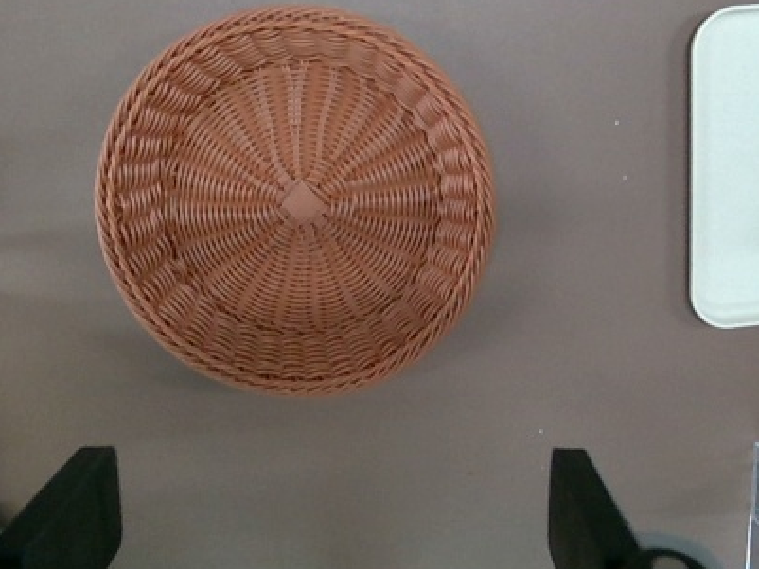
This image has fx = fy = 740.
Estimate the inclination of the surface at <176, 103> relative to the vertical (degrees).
37°
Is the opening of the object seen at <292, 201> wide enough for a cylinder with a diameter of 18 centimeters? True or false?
true
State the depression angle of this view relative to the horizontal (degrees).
73°
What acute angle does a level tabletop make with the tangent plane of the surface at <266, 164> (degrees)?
1°
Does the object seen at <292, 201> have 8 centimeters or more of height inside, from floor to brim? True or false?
false
